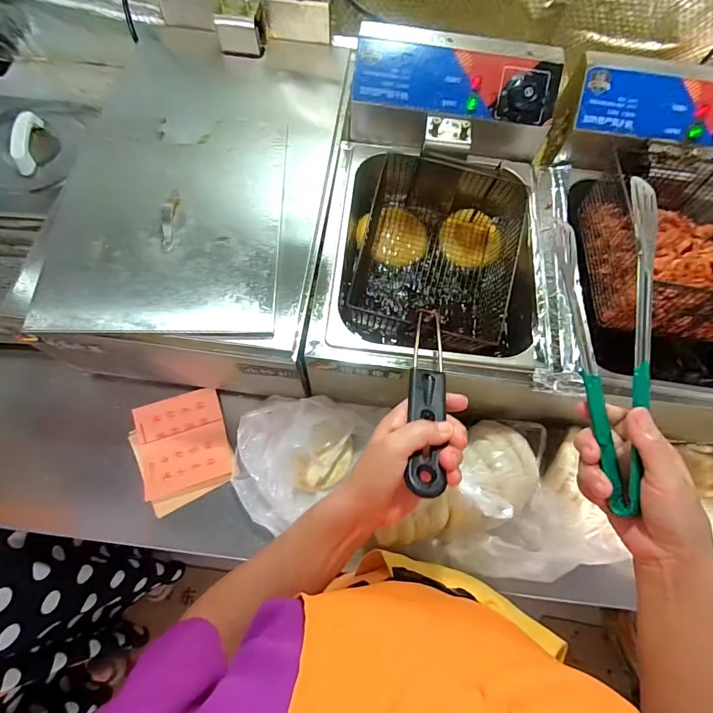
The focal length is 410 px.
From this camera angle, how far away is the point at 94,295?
1.526ft

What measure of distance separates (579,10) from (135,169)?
801 millimetres

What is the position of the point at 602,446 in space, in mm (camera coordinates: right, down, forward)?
(211, 78, 350)

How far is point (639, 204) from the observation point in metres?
0.352

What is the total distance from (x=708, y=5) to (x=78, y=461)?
4.601 ft

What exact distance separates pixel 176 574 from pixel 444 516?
0.805m

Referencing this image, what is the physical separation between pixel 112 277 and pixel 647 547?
588 millimetres

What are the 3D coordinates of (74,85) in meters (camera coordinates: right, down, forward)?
(-0.629, -0.604, 0.909)

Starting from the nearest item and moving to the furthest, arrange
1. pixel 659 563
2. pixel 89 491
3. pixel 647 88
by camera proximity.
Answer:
pixel 659 563, pixel 647 88, pixel 89 491

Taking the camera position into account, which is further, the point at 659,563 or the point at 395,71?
the point at 395,71

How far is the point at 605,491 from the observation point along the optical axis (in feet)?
1.093

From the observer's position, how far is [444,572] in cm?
47.5

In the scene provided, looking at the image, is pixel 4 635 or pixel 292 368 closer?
pixel 292 368

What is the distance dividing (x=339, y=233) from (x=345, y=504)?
346 millimetres

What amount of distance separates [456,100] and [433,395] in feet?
1.352

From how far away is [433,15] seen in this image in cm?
76.1

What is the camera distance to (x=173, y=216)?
0.498m

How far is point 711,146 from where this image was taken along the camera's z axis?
0.536m

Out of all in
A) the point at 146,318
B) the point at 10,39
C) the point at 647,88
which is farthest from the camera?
the point at 10,39

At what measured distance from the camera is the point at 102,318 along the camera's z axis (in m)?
0.455

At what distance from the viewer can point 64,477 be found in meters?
0.780

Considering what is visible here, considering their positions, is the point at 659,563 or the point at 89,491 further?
the point at 89,491

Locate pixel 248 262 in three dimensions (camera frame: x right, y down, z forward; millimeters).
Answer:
(-129, -112, 487)
